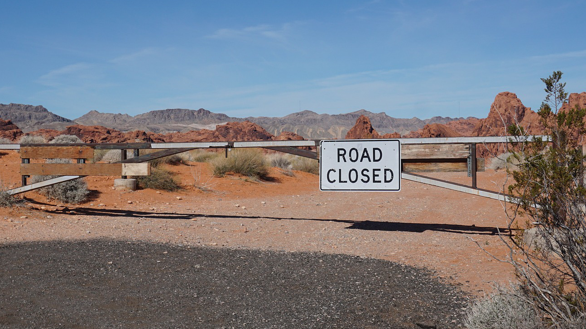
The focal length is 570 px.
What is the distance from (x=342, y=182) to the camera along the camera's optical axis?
30.2ft

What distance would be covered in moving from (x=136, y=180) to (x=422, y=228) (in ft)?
26.0

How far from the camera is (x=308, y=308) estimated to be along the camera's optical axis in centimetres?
524

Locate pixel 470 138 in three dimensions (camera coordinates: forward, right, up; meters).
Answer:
(9.35, 2.82, 0.40)

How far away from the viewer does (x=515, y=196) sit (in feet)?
13.9

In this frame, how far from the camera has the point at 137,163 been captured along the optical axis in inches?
428

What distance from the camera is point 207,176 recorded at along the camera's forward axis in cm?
1854

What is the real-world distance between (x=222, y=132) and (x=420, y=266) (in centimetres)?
6501

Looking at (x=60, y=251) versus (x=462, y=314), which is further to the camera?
(x=60, y=251)

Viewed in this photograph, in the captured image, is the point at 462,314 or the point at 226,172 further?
the point at 226,172

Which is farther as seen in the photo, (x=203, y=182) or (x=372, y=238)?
(x=203, y=182)

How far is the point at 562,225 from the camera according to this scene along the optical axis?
3858 mm

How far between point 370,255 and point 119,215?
600cm

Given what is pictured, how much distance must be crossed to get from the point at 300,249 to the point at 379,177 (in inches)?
74.8

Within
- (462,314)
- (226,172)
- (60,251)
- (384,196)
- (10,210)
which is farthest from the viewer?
(226,172)

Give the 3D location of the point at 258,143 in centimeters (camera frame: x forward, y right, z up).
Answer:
(1057, -64, 38)

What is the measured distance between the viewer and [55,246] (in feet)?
26.6

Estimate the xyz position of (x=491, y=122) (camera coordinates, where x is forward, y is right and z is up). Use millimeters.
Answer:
(54210, 18293, 3869)

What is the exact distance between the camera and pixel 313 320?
16.1 feet

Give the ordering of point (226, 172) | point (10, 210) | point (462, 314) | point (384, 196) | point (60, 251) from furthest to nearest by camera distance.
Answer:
point (226, 172) → point (384, 196) → point (10, 210) → point (60, 251) → point (462, 314)

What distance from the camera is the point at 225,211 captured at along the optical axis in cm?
1240

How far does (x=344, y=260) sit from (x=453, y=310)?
2225 mm

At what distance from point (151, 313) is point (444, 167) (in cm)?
624
